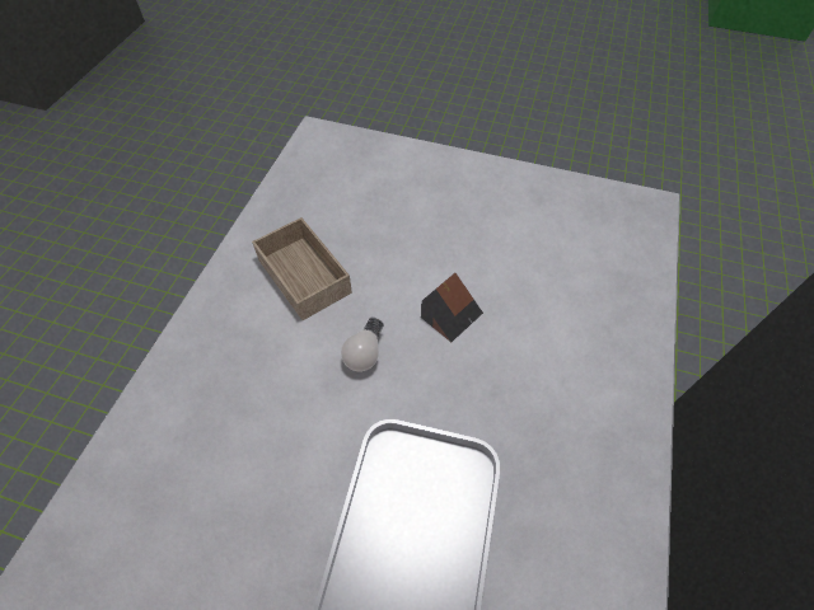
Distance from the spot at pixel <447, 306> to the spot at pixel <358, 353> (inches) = 4.3
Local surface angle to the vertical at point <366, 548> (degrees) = 90
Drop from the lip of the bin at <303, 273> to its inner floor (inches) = 1.2
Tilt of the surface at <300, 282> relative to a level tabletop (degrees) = 0
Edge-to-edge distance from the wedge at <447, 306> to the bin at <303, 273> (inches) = 3.1
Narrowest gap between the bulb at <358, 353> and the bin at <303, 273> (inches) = 1.9
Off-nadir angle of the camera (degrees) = 34
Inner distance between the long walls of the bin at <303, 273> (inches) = 2.2
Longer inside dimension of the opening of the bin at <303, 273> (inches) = 3.7
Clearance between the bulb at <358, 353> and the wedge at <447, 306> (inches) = 1.7
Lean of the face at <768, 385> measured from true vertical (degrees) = 0
